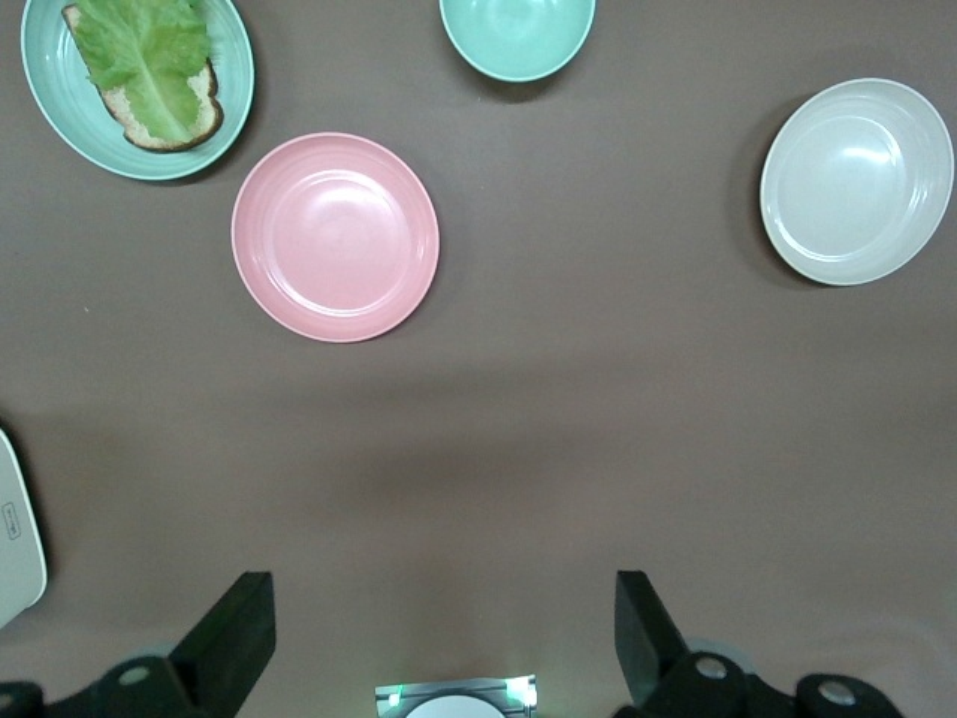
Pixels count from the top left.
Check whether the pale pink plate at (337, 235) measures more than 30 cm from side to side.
no
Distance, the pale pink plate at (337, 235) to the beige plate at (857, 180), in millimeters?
Approximately 526 mm.
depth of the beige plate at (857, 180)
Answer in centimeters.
About 57.9 cm from the camera.
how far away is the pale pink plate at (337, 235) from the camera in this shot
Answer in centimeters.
Approximately 57.7 cm.
